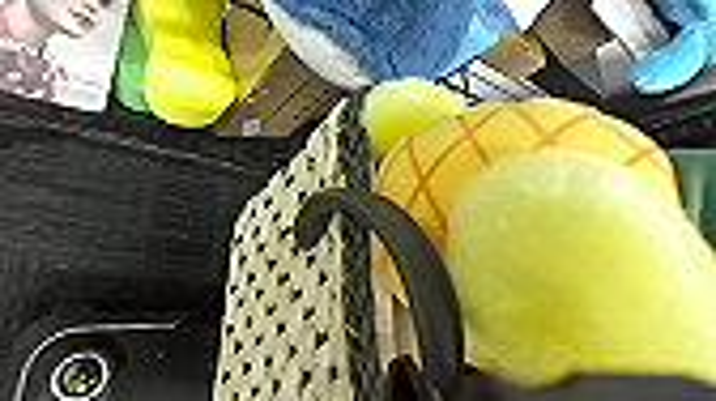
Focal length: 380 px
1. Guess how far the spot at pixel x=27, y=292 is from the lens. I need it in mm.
614
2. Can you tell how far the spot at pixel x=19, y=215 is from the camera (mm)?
628
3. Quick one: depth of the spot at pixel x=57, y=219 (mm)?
657
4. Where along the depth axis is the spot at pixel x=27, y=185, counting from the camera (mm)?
642
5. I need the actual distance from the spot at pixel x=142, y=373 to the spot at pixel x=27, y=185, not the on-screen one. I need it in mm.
375
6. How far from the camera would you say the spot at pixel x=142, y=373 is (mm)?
664
